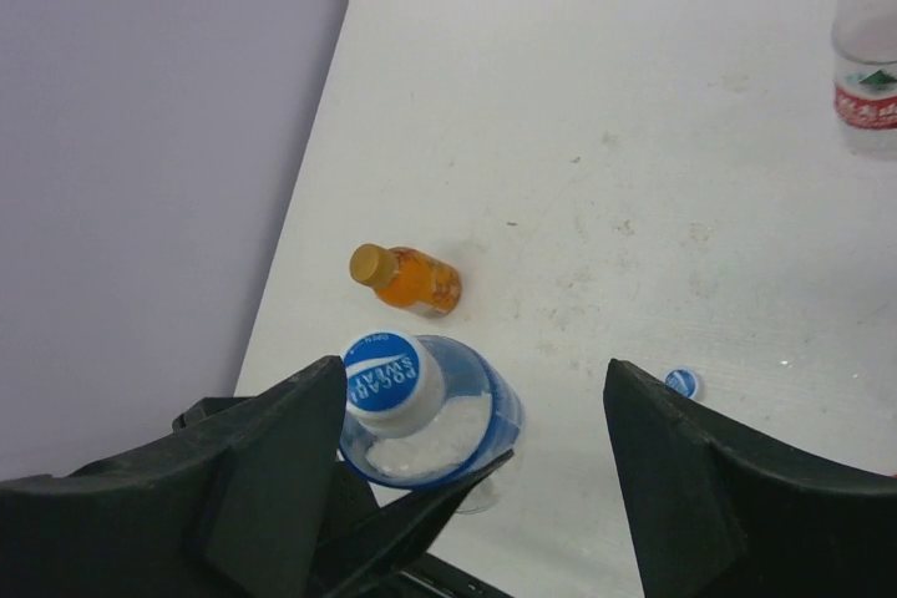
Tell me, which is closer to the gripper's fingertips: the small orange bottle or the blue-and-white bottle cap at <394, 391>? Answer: The blue-and-white bottle cap
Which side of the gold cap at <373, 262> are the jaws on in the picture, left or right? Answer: Right
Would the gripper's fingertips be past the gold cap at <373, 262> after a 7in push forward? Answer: No
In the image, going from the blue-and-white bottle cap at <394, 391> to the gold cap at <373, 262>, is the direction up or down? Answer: Up
